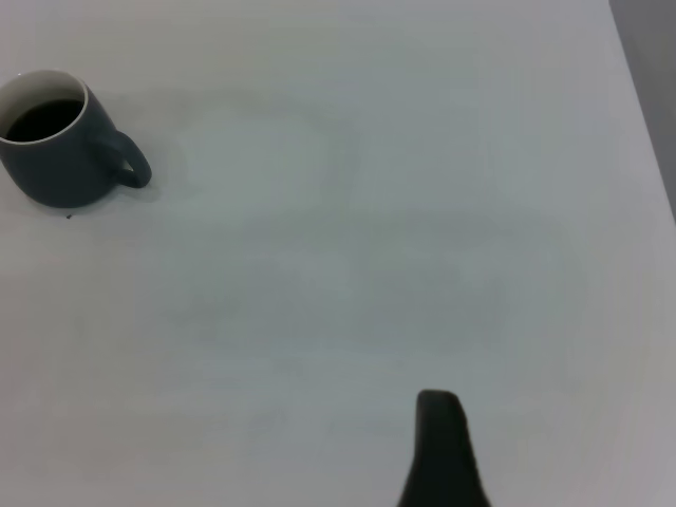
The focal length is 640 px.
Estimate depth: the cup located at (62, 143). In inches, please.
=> Its depth is about 20.0 inches.
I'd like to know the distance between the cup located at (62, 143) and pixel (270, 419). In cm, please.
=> Close to 26.9 centimeters.
